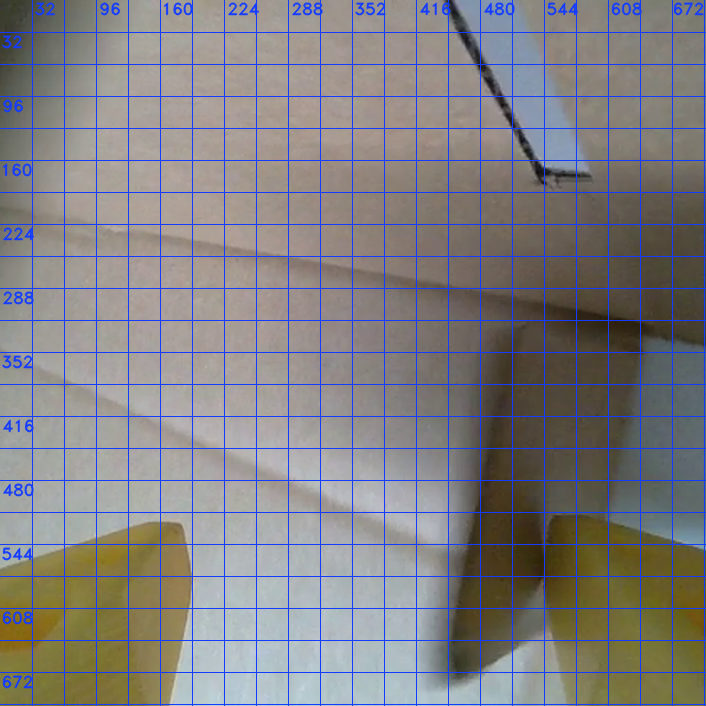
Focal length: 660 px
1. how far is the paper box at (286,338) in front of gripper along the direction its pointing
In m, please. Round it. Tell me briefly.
Estimated 0.07m.
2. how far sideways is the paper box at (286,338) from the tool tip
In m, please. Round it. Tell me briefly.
0.02m to the left, roughly.
